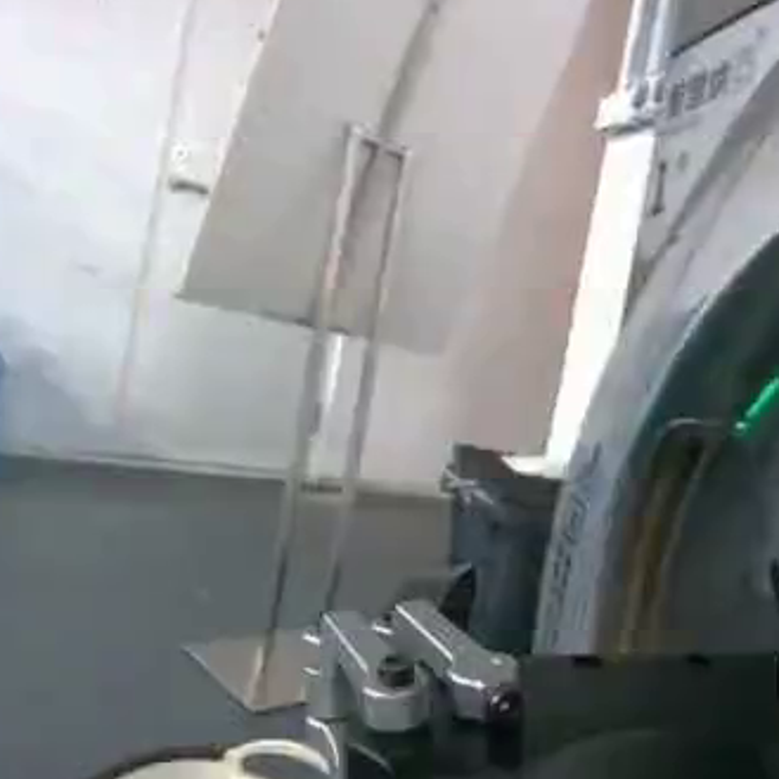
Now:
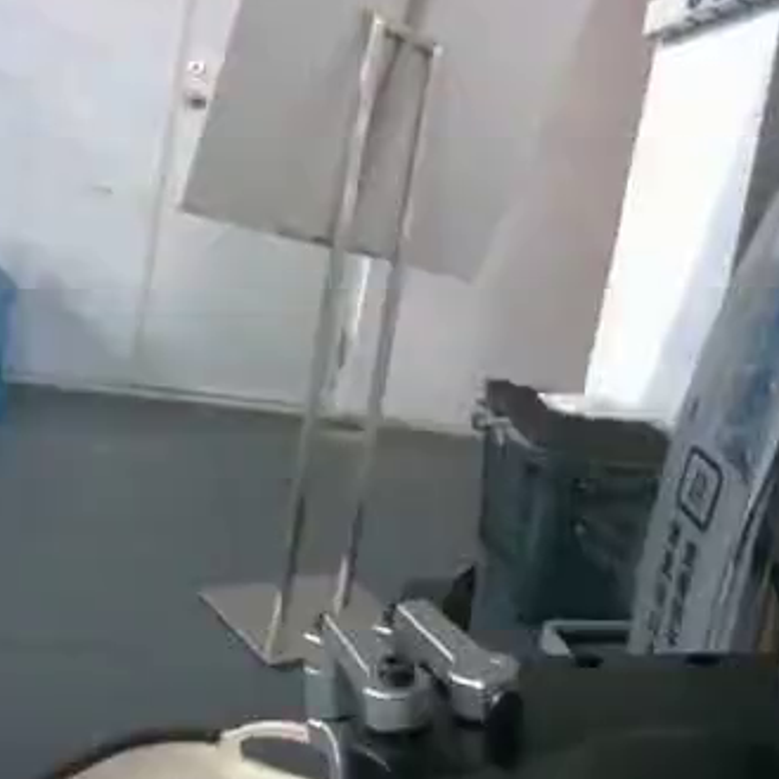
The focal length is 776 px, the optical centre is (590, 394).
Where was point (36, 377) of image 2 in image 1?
[21, 449]
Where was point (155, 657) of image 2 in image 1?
[146, 707]
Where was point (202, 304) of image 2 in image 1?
[182, 375]
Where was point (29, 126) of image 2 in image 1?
[20, 210]
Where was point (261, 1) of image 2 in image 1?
[255, 119]
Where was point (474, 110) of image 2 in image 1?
[442, 204]
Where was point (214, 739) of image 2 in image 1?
[218, 757]
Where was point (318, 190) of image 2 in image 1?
[302, 278]
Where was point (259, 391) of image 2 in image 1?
[235, 459]
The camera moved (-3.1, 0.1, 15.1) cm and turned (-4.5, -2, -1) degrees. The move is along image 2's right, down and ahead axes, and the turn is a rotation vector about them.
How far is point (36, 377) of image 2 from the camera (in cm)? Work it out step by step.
In image 1: (21, 449)
Lens distortion: too large to triangulate
Depth by eye ≈ 263.8 cm
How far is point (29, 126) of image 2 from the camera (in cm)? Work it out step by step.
In image 1: (20, 210)
Lens distortion: too large to triangulate
Depth by eye ≈ 253.3 cm
